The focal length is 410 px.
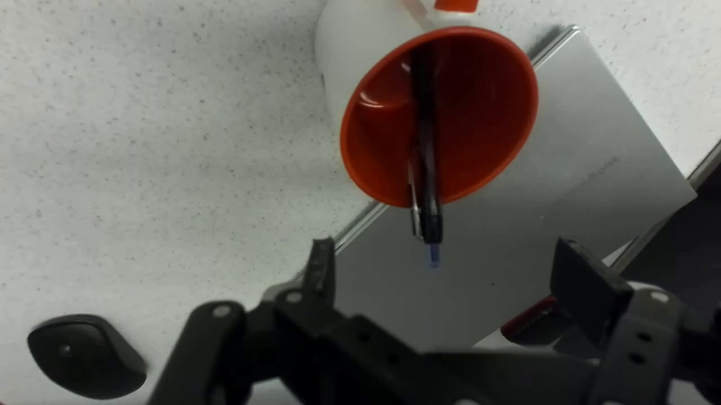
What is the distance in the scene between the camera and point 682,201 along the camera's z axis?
33.6cm

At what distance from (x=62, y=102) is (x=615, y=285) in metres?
0.275

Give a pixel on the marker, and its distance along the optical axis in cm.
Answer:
(429, 169), 19.1 cm

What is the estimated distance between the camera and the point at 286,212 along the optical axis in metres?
0.313

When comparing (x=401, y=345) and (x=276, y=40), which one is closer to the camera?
(x=401, y=345)

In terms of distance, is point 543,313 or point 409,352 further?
point 543,313

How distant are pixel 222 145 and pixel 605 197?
285mm

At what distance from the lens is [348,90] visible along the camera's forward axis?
154mm

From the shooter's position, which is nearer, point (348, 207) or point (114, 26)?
point (114, 26)

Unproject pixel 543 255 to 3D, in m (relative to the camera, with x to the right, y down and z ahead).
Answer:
(0.156, 0.044, 0.354)

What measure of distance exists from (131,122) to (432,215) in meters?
0.185

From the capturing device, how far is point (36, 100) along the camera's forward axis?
0.225 m

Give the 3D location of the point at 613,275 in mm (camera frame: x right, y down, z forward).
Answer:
(78, 22, 127)

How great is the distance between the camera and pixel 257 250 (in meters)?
0.334

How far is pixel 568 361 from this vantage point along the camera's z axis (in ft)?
0.305

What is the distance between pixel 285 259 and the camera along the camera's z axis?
1.136ft

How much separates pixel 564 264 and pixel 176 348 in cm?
13.0

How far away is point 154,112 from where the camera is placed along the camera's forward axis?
0.242m
